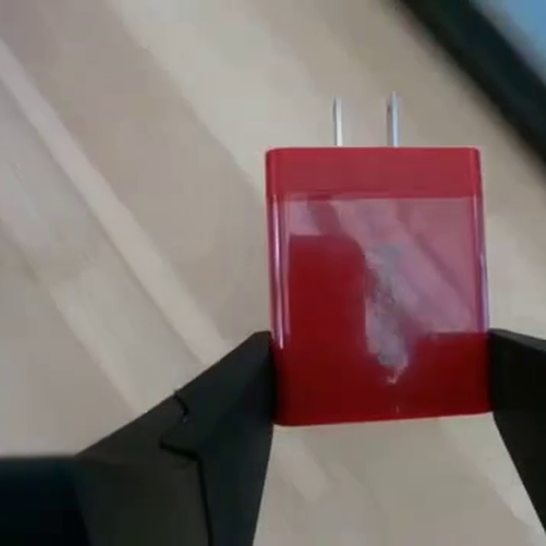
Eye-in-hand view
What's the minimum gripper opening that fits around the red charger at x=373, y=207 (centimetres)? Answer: 4.2
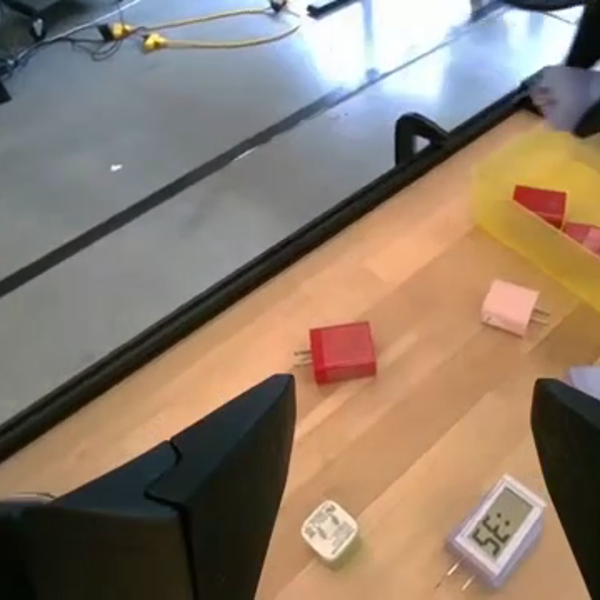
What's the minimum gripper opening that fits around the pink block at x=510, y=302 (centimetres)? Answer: 4.3
